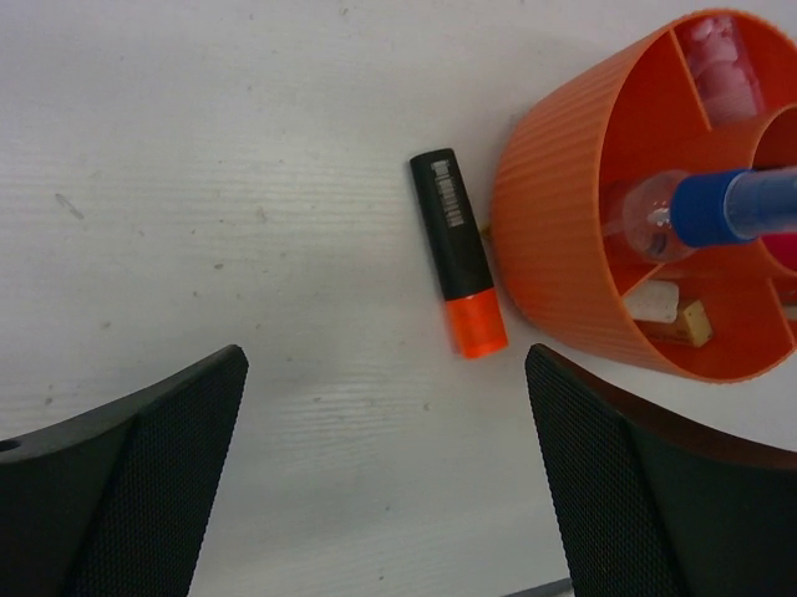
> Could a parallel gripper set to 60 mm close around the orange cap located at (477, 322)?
yes
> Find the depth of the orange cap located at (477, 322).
approximately 24.3 cm
